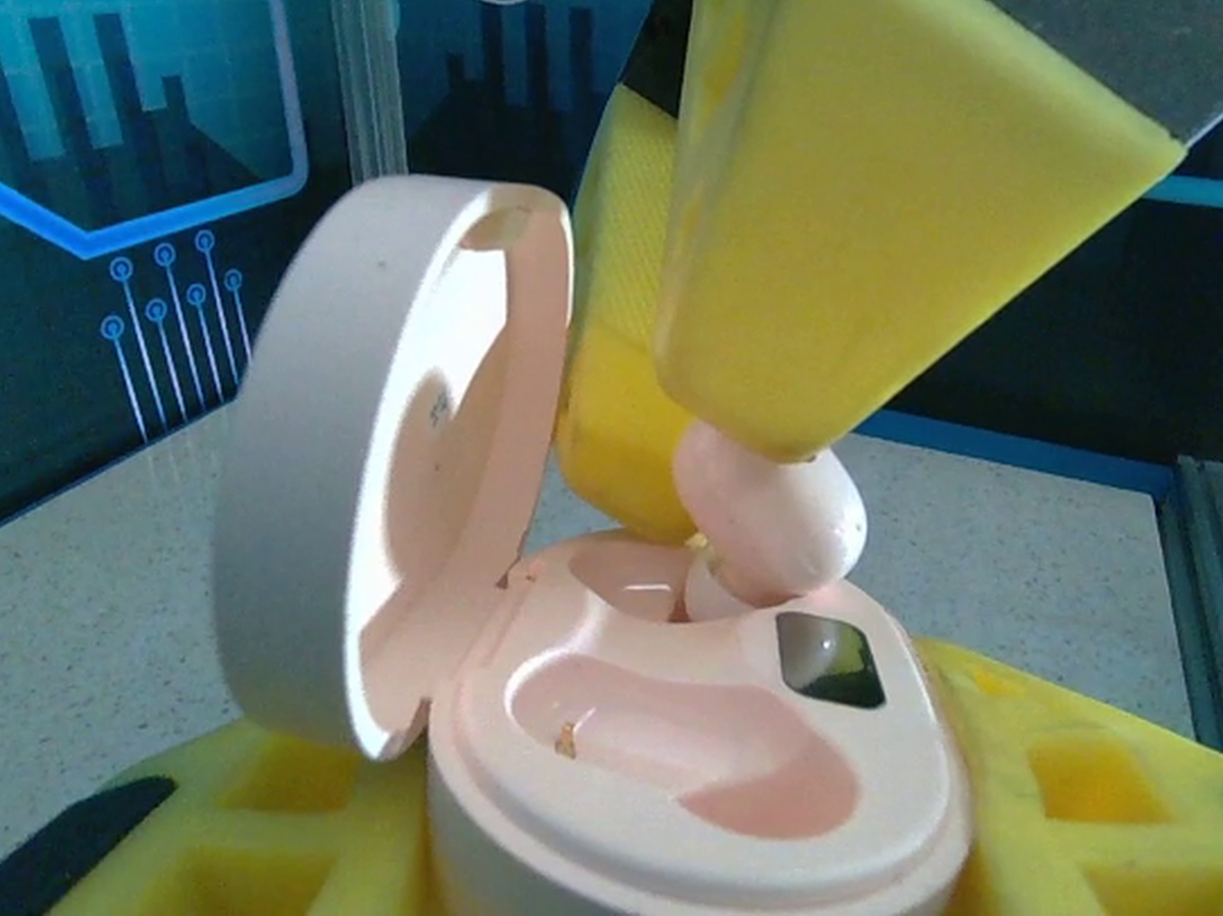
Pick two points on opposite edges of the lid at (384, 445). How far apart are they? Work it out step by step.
Real span ≈ 3.7 cm
Edges: (322, 739), (442, 179)
Apparent span = √((442 − 322)² + (739 − 179)²) = 573 px
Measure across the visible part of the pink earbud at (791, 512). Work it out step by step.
Real span ≈ 1.5 cm
Edges: (696, 521), (862, 507)
Apparent span = √((862 − 696)² + (521 − 507)²) = 167 px
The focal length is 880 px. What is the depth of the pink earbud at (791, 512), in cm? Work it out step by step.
Distance from the camera = focal length × real span ÷ apparent span = 880 × 1.5 ÷ 167 = 7.9 cm
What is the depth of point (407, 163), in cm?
83.4
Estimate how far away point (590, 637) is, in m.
0.072
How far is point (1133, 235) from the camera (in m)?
0.627
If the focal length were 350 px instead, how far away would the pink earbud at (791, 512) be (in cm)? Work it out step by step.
Distance from the camera = focal length × real span ÷ apparent span = 350 × 1.5 ÷ 167 = 3.1 cm
